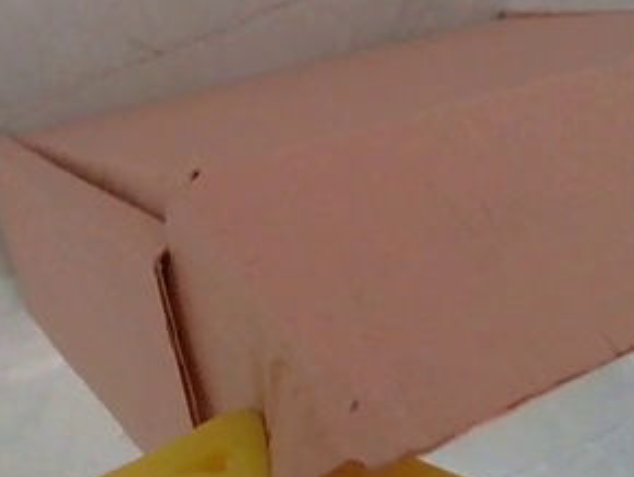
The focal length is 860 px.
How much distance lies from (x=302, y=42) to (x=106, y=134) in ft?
0.236

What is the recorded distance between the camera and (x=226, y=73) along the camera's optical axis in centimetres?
20.3

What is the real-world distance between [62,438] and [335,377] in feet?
0.489

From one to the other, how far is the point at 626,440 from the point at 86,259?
0.270 meters

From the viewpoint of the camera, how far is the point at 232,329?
8.9 centimetres

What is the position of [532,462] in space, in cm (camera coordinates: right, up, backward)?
(7.4, -7.7, -31.2)

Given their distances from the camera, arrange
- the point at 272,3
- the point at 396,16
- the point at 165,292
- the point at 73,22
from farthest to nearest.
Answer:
the point at 396,16 → the point at 272,3 → the point at 73,22 → the point at 165,292

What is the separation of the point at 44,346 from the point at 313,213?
0.419ft

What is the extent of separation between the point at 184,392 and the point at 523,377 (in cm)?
4.4

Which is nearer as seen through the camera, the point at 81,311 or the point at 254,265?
the point at 254,265

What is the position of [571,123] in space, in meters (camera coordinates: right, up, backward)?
(0.032, 0.015, -0.109)

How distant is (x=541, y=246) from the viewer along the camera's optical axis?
0.093 meters

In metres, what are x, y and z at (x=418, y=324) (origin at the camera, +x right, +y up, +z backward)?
(0.010, -0.008, -0.084)

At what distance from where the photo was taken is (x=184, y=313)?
0.100 meters

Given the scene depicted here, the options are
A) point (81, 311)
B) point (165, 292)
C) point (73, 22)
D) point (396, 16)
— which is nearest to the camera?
point (165, 292)

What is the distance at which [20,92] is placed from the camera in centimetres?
17.8

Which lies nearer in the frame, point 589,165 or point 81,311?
point 589,165

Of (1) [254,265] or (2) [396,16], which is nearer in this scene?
(1) [254,265]

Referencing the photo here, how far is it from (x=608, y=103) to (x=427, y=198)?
1.36 inches

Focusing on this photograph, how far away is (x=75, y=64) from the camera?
0.183 meters

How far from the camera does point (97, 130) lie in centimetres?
16.7

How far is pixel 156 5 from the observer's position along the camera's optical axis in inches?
7.43

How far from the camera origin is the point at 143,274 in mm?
105
